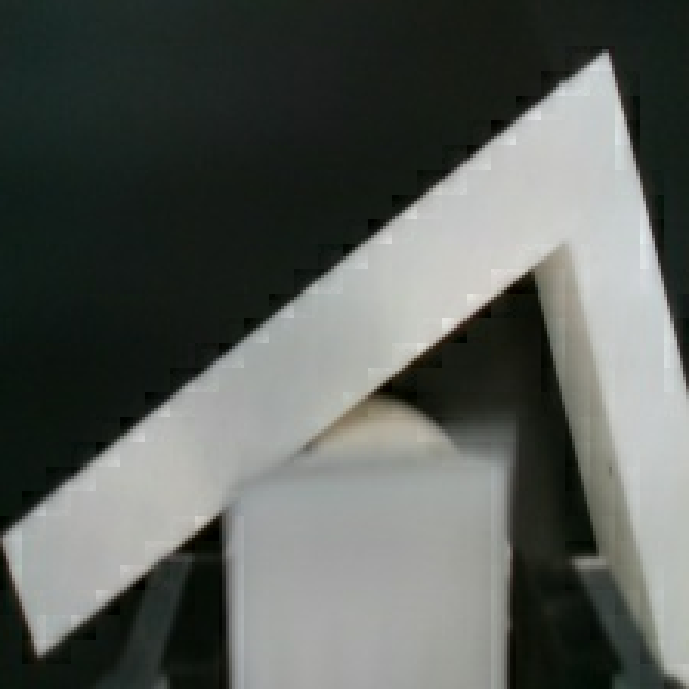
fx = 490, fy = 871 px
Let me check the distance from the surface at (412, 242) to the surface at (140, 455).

7.7cm.

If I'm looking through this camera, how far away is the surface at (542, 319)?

15.6cm.

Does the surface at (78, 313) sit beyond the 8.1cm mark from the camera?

Yes.

